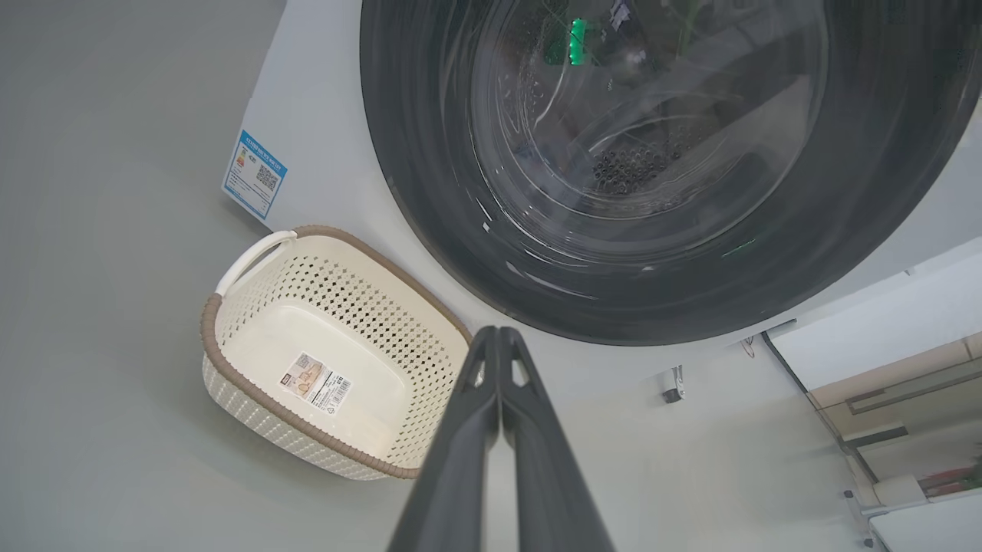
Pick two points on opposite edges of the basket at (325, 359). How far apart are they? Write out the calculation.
Physical size ≈ 24.5 cm
Endpoints: (281, 448), (379, 254)
Size in the image = √((379 − 281)² + (448 − 254)²) = 217 px
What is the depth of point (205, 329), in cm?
30.5
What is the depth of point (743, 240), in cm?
35.9
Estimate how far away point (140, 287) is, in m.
0.408
